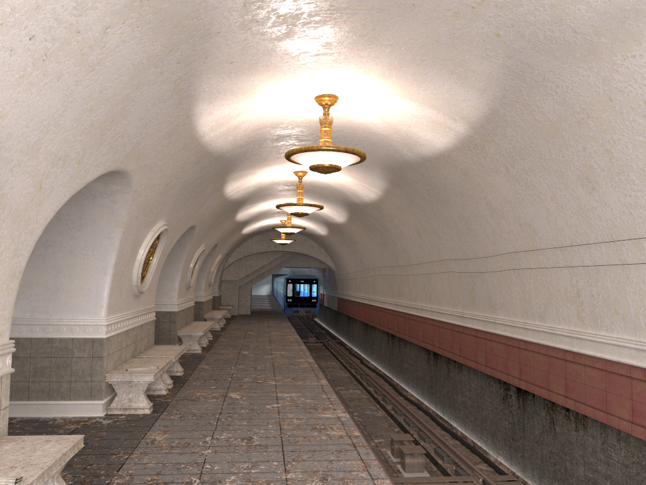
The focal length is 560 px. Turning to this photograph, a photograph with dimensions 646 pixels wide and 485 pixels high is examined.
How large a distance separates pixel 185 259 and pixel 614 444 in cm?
965

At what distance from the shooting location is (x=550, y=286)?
22.7ft

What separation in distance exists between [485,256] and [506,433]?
2687mm

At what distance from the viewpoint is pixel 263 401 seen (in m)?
8.01

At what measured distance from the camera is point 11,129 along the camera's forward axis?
11.4 ft

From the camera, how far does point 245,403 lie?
787cm

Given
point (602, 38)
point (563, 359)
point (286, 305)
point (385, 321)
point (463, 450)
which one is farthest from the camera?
point (286, 305)

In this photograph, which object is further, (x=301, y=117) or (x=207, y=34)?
(x=301, y=117)

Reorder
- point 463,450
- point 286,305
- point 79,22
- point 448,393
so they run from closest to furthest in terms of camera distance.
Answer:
1. point 79,22
2. point 463,450
3. point 448,393
4. point 286,305

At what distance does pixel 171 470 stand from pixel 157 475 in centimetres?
17

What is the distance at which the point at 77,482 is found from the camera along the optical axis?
475cm

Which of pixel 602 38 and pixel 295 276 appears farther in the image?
pixel 295 276

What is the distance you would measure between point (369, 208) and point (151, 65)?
9.13 metres

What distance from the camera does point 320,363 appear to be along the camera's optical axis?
1955cm

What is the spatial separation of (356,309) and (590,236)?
1603 centimetres

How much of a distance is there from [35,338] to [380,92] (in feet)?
17.2

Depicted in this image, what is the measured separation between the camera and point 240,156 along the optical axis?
9076mm

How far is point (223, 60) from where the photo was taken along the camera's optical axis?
5.11 metres

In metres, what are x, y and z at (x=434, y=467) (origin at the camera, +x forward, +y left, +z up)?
(8.69, -1.74, -3.50)

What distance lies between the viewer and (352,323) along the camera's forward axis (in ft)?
75.6

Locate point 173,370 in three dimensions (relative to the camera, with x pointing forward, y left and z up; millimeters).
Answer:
(10077, 2687, -2301)

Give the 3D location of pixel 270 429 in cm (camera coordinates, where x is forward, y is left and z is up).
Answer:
(655, 61, -218)

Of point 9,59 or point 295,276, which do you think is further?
point 295,276
